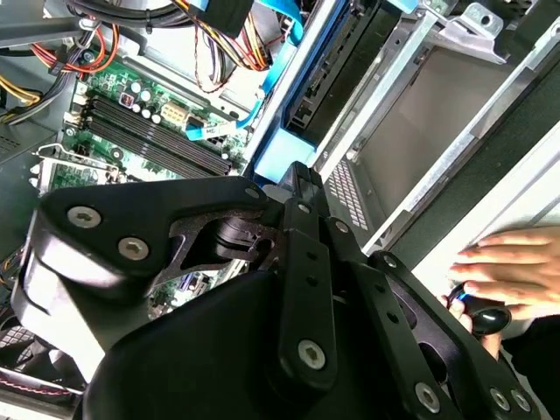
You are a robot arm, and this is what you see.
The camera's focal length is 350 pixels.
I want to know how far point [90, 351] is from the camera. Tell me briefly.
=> Close to 0.065 m.
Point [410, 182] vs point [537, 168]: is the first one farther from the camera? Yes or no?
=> No.
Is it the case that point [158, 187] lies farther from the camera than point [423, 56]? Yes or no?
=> No.
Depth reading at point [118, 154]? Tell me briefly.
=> Around 0.323 m.
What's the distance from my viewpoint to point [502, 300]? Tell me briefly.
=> Approximately 0.360 m.
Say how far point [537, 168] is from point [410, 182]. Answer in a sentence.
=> That's roughly 0.210 m.
